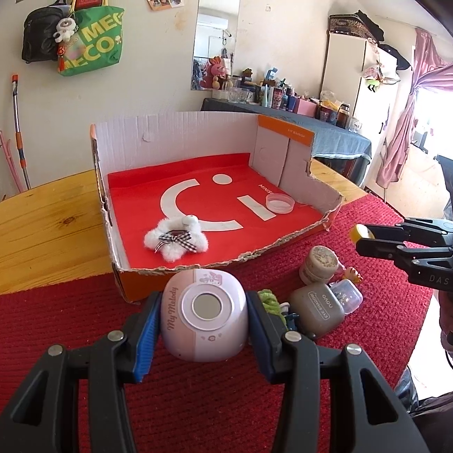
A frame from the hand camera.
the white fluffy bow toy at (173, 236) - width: 6 cm.
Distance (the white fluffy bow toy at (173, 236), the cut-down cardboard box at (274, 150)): 24 cm.
